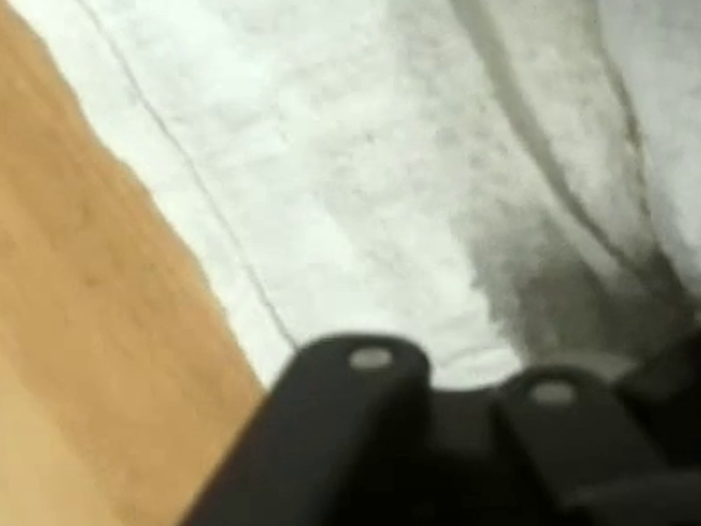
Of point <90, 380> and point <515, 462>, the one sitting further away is point <90, 380>.
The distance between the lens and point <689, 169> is 14cm.
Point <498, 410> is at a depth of 12cm.
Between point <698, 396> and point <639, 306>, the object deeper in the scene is point <639, 306>.
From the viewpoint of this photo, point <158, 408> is 34cm away.
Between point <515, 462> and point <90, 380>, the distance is 25cm.
